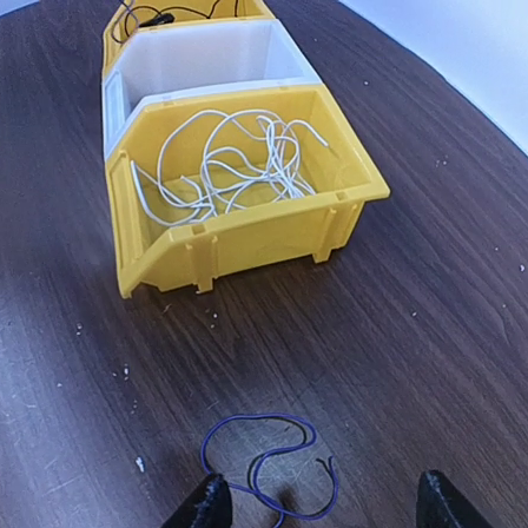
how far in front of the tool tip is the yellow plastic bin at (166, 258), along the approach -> Approx. 14.1 centimeters.
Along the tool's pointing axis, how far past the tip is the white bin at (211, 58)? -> 34.1 centimeters along the approach axis.
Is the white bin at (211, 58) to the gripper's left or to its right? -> Left, as far as I can tell.
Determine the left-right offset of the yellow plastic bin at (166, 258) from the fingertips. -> Something like 8.8 centimeters left.
